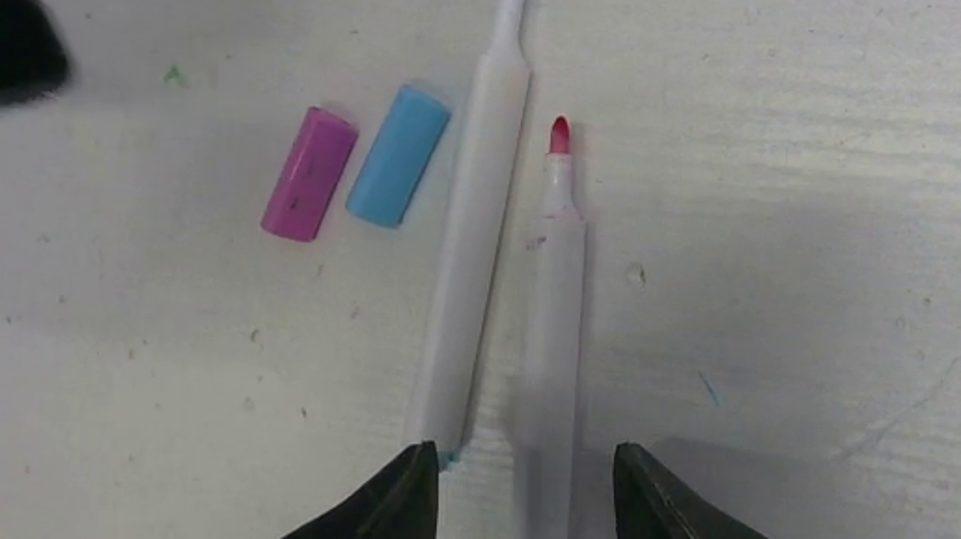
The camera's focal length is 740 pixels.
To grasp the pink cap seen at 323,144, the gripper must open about 0.012 m.
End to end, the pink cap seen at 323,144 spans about 0.031 m.
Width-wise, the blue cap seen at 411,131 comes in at 0.012 m.
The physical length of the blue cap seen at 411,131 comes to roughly 0.030 m.
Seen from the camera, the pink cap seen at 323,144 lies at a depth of 0.167 m.
